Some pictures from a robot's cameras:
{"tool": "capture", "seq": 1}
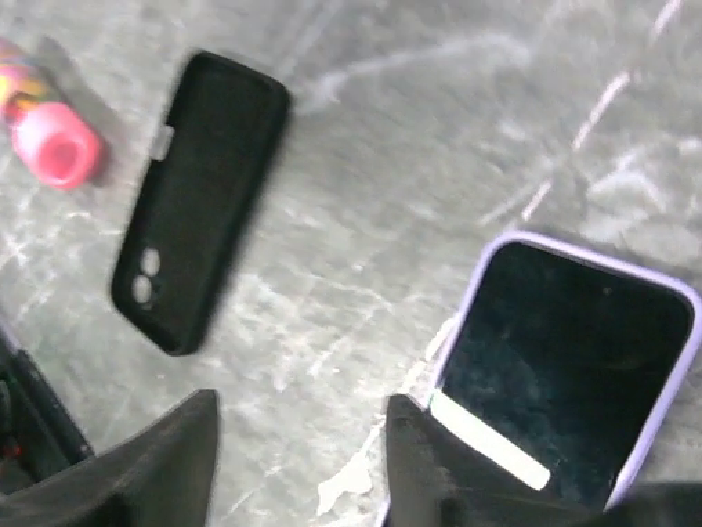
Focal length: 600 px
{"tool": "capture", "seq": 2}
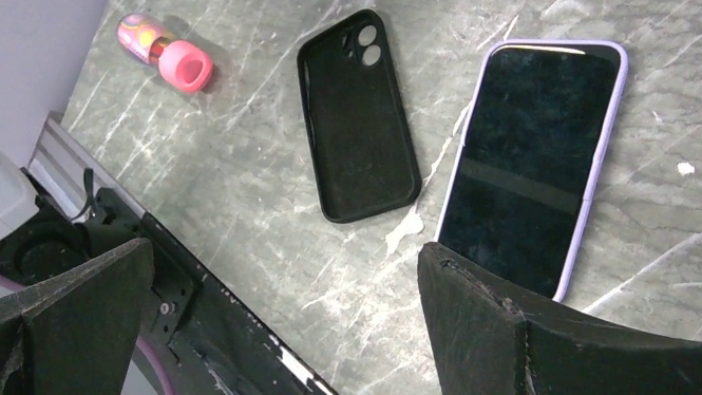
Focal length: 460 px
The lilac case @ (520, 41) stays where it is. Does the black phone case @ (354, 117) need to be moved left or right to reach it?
Right
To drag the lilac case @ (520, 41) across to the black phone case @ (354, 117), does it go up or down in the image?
Down
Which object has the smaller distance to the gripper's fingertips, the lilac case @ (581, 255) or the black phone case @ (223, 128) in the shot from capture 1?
The lilac case
